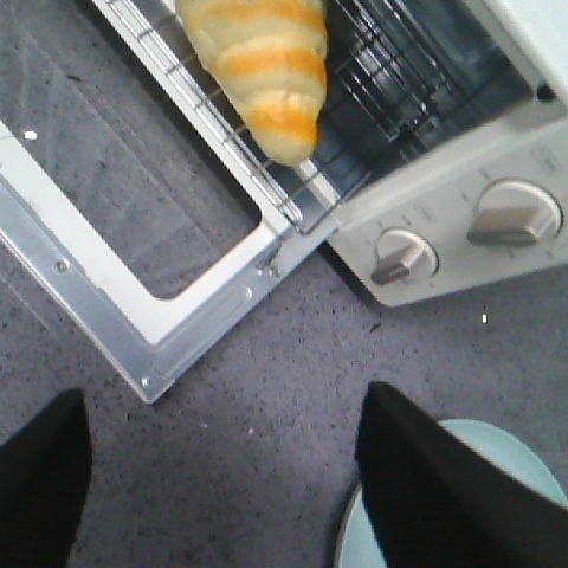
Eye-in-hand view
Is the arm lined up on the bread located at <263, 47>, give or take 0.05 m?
No.
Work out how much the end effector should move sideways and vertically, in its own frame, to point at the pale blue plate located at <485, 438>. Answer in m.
The gripper should go 0.176 m right and 0.176 m down.
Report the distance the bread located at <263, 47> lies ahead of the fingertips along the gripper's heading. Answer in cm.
Approx. 19.9 cm.
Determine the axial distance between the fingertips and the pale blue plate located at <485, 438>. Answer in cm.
Roughly 23.2 cm ahead of the tips.
